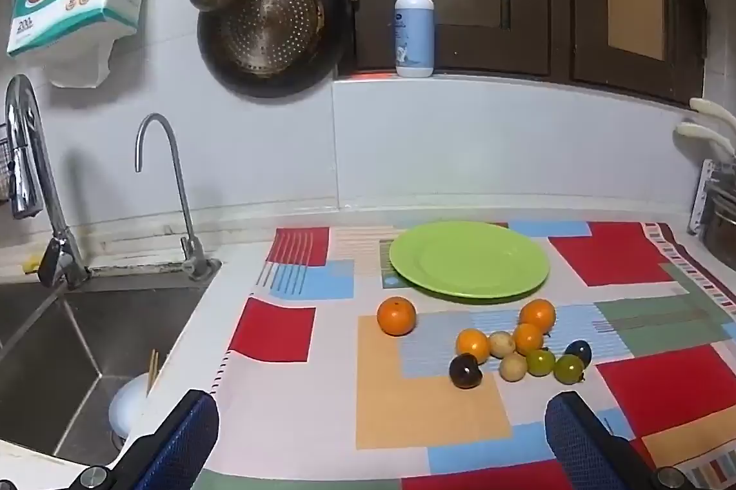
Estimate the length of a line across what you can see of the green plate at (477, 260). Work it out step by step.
Physical size ≈ 21.1 cm
Edges: (389, 255), (548, 264)
Size in the image = √((548 - 389)² + (264 - 255)²) = 159 px
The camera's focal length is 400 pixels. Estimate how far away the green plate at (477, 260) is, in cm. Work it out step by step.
Distance = focal length · physical size / size in the image = 400 · 21.1 / 159 = 53.1 cm
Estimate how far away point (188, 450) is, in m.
0.08
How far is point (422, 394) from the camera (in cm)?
33.1
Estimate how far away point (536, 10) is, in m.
0.51
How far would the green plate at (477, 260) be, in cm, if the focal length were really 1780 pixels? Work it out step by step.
Distance = focal length · physical size / size in the image = 1780 · 21.1 / 159 = 236.2 cm
